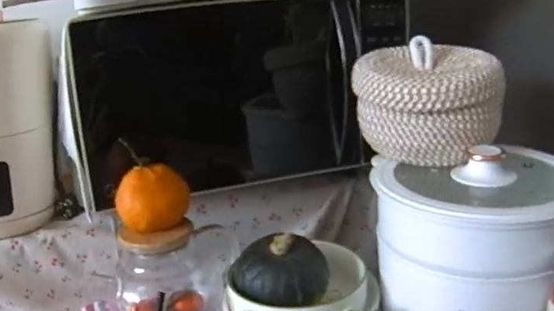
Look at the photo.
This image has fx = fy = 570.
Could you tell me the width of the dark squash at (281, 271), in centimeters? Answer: 7.9 centimeters.
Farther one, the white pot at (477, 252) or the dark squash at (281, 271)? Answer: The dark squash.
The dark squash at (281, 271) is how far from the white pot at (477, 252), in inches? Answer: 7.9 inches.
